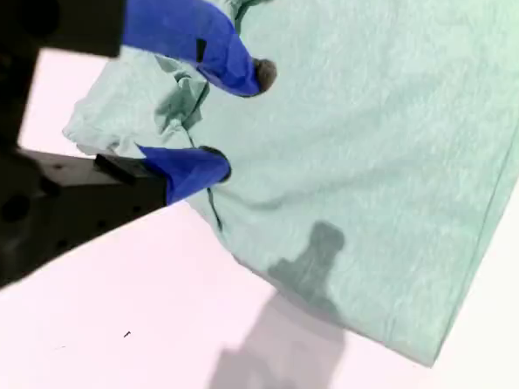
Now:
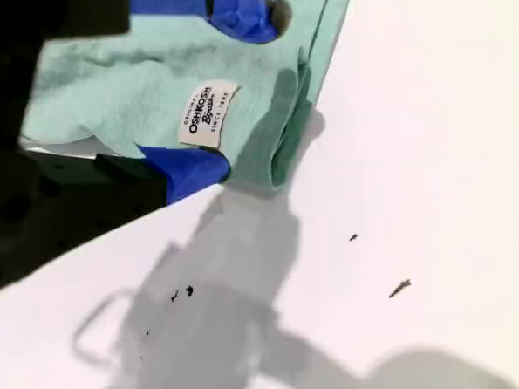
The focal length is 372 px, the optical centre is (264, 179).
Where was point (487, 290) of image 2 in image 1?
out of view
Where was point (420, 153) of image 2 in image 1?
out of view
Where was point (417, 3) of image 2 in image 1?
out of view
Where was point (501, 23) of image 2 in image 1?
out of view
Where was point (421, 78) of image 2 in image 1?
out of view
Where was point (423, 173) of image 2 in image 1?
out of view
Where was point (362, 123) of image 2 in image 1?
out of view
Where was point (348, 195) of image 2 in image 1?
out of view
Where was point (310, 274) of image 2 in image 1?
out of view
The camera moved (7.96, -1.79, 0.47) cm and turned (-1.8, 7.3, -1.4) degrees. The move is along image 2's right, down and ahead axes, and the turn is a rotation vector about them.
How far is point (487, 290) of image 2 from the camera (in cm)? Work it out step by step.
Same point in image 1: out of view, so can't triangulate
Estimated depth ~ 10.1 cm
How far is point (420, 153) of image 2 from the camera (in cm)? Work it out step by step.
Same point in image 1: out of view, so can't triangulate
Estimated depth ~ 11.7 cm
